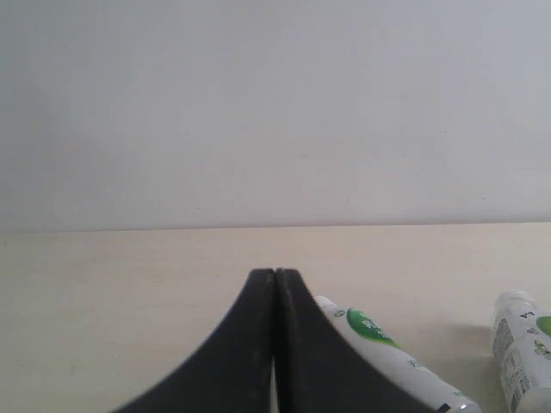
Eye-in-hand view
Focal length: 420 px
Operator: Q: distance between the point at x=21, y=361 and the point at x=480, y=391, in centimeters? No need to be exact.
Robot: Looks like 43 centimeters.
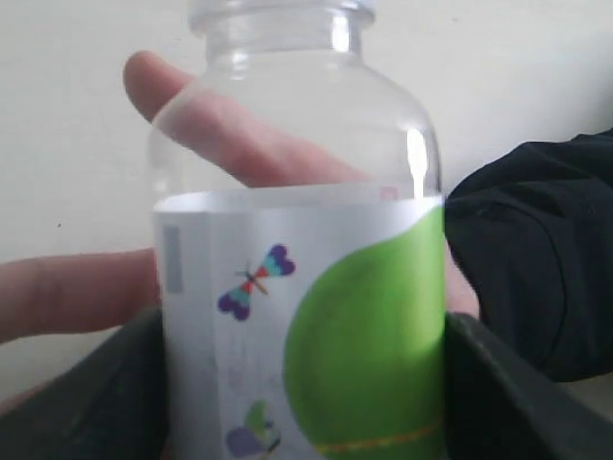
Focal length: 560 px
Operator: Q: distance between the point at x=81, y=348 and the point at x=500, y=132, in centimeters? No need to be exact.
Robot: Looks like 31 centimeters.
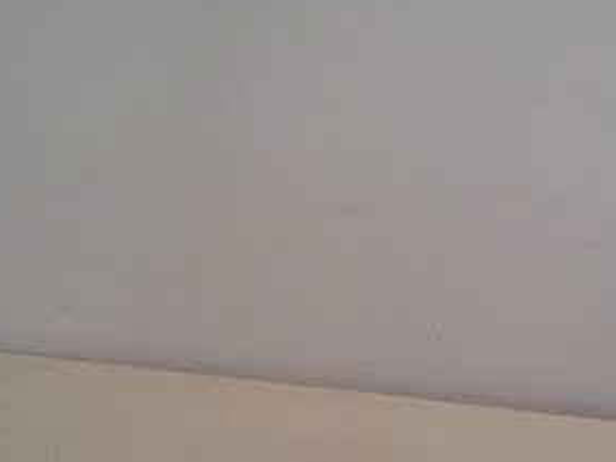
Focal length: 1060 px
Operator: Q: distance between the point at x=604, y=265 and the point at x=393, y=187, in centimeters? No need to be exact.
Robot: Looks like 16 centimeters.
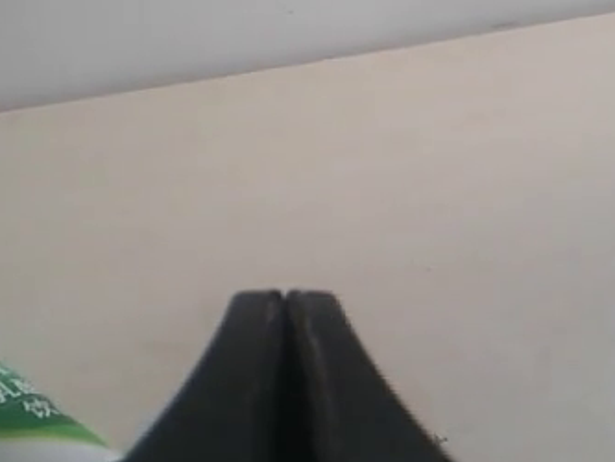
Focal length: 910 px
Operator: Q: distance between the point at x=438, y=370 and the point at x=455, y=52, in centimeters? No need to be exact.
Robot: Looks like 43 centimeters.
